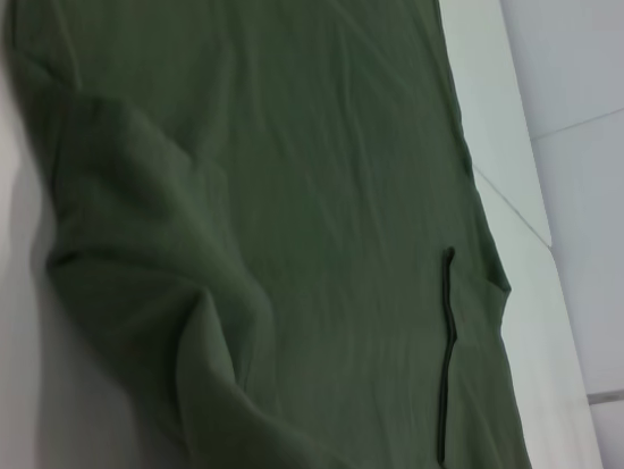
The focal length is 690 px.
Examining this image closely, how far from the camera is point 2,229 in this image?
199 millimetres

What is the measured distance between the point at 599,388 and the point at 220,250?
31.49 inches

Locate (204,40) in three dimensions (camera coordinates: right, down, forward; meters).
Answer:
(-0.049, -0.089, 0.318)

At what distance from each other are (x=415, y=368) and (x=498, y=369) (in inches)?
5.97

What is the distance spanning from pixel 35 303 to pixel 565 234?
0.90m

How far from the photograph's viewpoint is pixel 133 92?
26.1 cm

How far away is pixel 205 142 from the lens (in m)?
0.29

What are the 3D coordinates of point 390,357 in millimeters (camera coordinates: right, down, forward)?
(45, 71, 400)

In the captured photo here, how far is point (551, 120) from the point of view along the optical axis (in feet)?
3.46

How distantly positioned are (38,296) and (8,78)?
69mm

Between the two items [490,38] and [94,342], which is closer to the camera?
[94,342]

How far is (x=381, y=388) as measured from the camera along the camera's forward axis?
38.0 centimetres

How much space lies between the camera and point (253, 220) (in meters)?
0.31

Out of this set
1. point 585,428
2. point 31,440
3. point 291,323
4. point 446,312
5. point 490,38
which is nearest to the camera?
point 31,440

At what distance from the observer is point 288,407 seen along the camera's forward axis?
11.63 inches

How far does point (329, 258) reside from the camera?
0.37 metres

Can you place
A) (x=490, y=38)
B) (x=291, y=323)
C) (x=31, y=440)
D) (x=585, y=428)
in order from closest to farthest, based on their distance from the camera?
(x=31, y=440) < (x=291, y=323) < (x=585, y=428) < (x=490, y=38)

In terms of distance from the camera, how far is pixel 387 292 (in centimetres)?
42.2

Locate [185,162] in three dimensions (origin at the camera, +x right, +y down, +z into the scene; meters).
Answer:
(-0.045, -0.025, 0.242)

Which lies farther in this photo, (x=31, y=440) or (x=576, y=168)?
(x=576, y=168)

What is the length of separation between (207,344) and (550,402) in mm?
593

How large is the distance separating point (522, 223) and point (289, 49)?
0.54m

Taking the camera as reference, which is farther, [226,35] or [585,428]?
[585,428]
